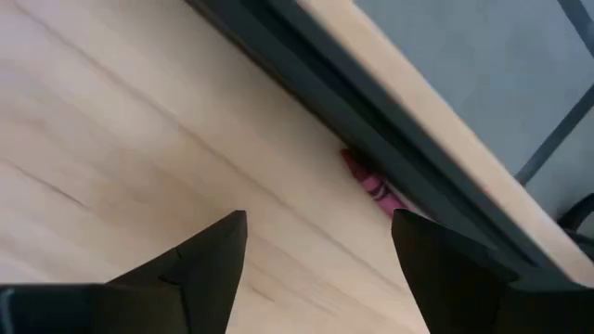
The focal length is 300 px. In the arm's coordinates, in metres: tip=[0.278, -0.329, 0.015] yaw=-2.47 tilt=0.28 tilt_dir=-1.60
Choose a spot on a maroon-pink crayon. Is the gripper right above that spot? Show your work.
Maroon-pink crayon: at (369, 180)
Where the gripper would land: (312, 207)
Gap right in the picture ≈ 0.022 m
Gap up in the picture ≈ 0.012 m
Picture right, in the arm's axes = (cos(yaw), sin(yaw)) = (cos(-2.47), sin(-2.47)) = (-0.783, -0.622)
Picture up, in the arm's axes = (-sin(yaw), cos(yaw)) = (0.622, -0.783)
Move = gap right · picture right + gap up · picture up = 0.022 · (-0.783, -0.622) + 0.012 · (0.622, -0.783) = (-0.010, -0.023) m
Target = tip + move = (0.278, -0.329) + (-0.010, -0.023) = (0.268, -0.352) m
Length of the move = √((-0.010)² + (-0.023)²) = 0.025 m
Lined up (within 0.02 m)? 0.025 ≥ 0.02, so no
